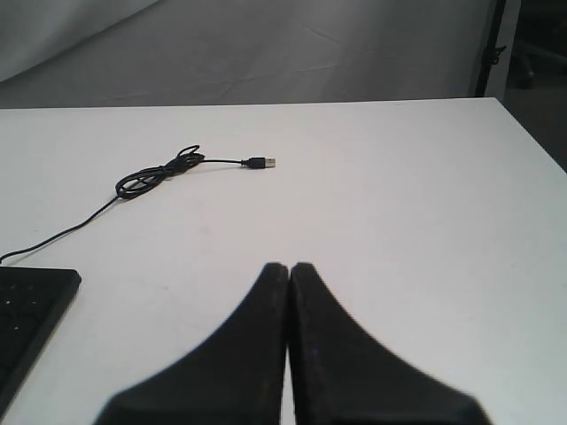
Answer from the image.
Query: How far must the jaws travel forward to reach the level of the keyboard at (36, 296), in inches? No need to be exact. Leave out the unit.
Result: 7
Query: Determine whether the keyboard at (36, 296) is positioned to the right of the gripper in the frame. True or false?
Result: false
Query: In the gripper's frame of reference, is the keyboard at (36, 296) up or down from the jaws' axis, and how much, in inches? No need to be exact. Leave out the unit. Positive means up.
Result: -4
